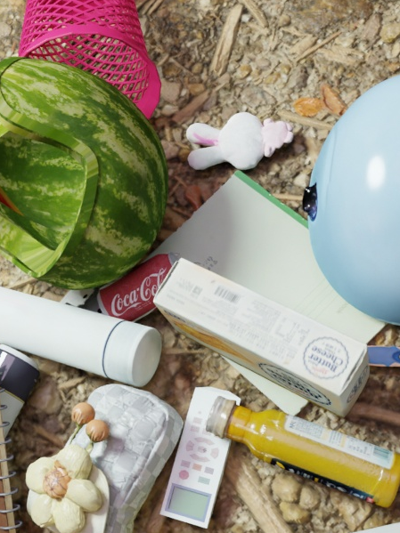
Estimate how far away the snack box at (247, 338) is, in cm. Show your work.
Edge pixels: (159, 288), (365, 384)
True size ≈ 23.0 cm
Size in pixels = √((365 − 159)² + (384 − 288)²) = 227 px
Focal length ≈ 820 px
Distance = focal length × true size ÷ size in pixels = 820 × 23.0 ÷ 227 = 83.1 cm
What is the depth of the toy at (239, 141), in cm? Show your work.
Edge pixels: (186, 137), (293, 137)
True size ≈ 12.8 cm
Size in pixels = 293 − 186 = 107 px
Distance = focal length × true size ÷ size in pixels = 820 × 12.8 ÷ 107 = 98.1 cm
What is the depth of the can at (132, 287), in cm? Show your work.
Edge pixels: (99, 309), (177, 259)
True size ≈ 10.5 cm
Size in pixels = √((177 − 99)² + (309 − 259)²) = 93 px
Distance = focal length × true size ÷ size in pixels = 820 × 10.5 ÷ 93 = 92.6 cm
